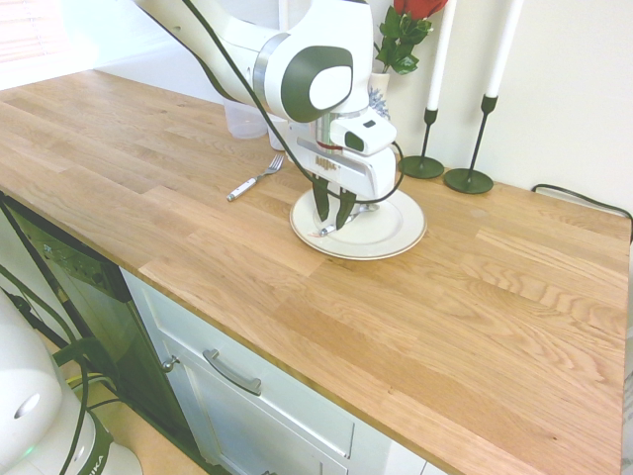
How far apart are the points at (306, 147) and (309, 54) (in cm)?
21.2
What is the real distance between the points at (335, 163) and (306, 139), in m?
0.07
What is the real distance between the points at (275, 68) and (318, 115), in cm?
7.1
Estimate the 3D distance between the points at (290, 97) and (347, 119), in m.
0.12
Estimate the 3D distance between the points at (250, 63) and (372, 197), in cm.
24.2
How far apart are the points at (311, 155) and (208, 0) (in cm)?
25.7
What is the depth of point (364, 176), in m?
0.56
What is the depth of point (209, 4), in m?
0.42
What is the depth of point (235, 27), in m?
0.46
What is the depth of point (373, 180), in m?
0.54
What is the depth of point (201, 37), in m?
0.43
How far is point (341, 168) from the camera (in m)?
0.58
